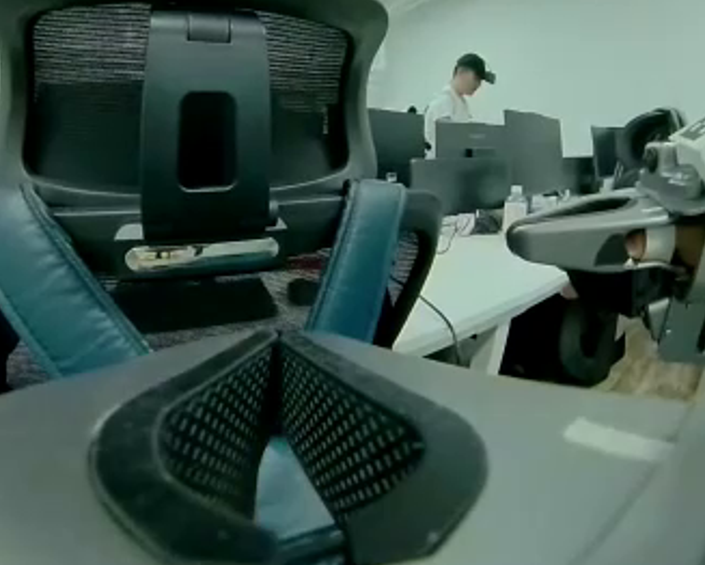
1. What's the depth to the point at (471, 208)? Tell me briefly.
Approximately 1288 millimetres.
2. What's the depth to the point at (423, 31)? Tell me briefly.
Approximately 2976 millimetres.
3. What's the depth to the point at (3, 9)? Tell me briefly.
Approximately 73 millimetres.
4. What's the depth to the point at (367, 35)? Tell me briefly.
Approximately 203 millimetres.
